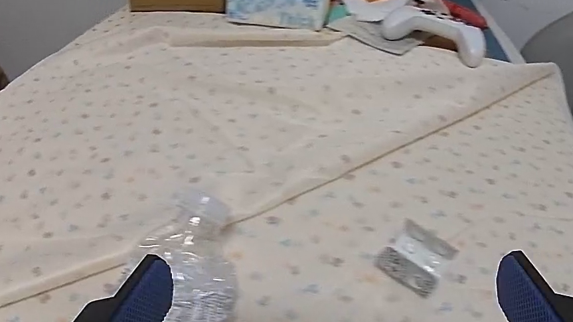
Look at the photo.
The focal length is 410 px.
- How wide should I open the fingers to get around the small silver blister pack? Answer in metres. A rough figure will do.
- approx. 0.04 meters
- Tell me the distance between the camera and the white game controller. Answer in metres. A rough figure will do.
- approx. 0.57 meters
